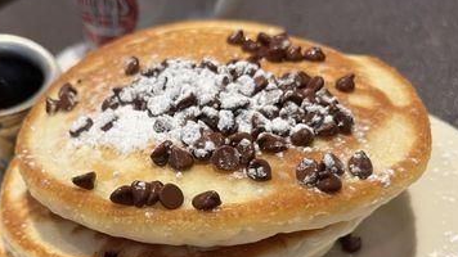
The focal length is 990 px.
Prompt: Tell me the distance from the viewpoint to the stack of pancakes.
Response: Roughly 13.0 inches

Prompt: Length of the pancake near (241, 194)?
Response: Roughly 5.5 inches

